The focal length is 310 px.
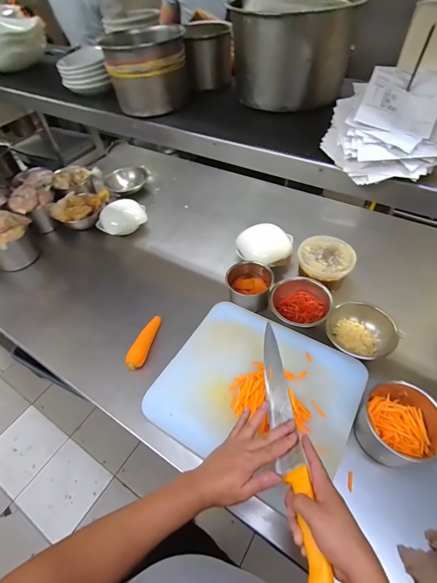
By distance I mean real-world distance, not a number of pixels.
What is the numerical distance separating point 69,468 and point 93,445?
0.134 m

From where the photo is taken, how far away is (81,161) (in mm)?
1438

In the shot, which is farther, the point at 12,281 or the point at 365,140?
the point at 12,281

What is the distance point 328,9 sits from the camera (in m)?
0.406

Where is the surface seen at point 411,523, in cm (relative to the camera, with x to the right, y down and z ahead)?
(33.6, 40.3, 53.8)

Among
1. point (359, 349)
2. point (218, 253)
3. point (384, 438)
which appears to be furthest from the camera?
point (218, 253)

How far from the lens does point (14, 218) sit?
947mm

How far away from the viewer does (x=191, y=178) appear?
1353 mm

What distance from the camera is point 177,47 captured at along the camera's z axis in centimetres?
47.4

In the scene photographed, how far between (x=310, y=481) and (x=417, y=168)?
0.421 metres

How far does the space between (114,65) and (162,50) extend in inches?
3.15

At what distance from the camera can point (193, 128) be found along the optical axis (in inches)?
20.50

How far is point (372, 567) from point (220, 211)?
101.9cm

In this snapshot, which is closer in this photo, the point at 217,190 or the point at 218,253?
the point at 218,253

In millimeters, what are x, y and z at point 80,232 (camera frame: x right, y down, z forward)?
(-513, -219, 1148)

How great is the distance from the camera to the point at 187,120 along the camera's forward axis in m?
0.519

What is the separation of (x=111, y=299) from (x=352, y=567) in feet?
2.725

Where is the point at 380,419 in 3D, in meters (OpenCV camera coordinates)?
(0.313, 0.246, 0.596)

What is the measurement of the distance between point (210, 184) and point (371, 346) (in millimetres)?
882

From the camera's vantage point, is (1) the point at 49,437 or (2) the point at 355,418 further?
(1) the point at 49,437

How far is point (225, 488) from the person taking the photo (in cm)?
45.2

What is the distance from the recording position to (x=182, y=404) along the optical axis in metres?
0.658

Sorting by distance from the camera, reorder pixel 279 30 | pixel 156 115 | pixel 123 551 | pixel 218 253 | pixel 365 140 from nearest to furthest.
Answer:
1. pixel 365 140
2. pixel 123 551
3. pixel 279 30
4. pixel 156 115
5. pixel 218 253
